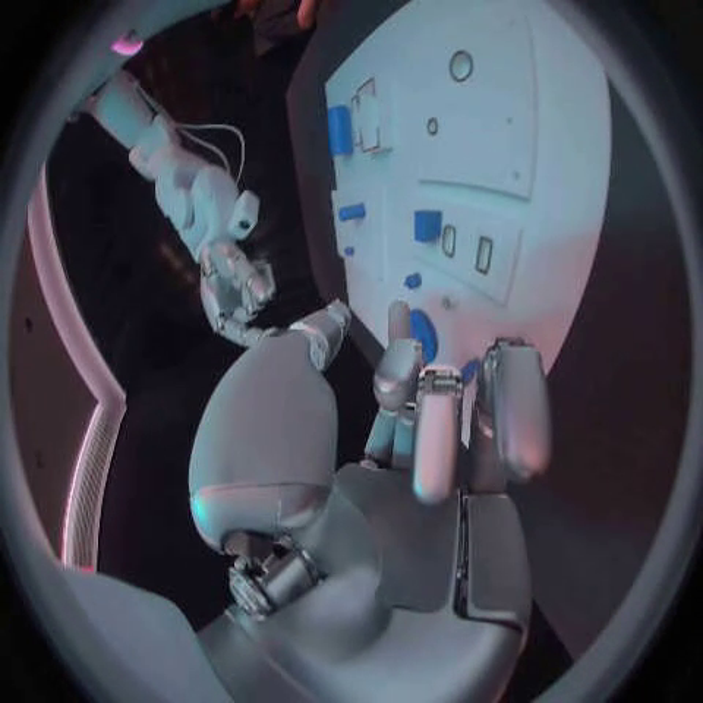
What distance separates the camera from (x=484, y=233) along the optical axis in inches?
5.00

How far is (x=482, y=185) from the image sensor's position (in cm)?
11.0

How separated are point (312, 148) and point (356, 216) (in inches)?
10.97

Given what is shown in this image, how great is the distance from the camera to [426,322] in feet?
0.760

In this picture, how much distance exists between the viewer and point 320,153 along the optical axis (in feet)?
1.143

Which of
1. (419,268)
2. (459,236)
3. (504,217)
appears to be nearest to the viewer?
(504,217)

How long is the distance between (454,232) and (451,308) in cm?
6.7

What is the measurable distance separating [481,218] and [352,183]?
226 millimetres

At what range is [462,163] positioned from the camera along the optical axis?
117 mm

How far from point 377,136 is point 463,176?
11.0 cm

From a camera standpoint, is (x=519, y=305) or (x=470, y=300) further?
(x=470, y=300)

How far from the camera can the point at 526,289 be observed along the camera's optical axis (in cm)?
11.3

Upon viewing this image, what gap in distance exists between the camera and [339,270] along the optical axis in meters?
0.485

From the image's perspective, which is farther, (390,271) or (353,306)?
(353,306)

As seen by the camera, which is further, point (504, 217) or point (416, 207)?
point (416, 207)

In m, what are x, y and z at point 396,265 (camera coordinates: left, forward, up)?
(-0.058, 0.261, 0.095)

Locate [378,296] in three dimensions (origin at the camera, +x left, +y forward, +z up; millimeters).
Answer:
(-42, 338, 77)

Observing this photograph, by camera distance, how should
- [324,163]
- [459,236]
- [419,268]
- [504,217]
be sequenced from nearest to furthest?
[504,217], [459,236], [419,268], [324,163]

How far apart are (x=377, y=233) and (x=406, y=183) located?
0.085 meters

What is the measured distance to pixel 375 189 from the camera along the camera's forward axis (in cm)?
23.3

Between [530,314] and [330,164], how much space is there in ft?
1.284

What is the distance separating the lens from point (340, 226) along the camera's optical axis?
35.1 centimetres

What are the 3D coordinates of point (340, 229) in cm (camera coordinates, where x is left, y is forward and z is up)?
(2.6, 35.6, 18.9)
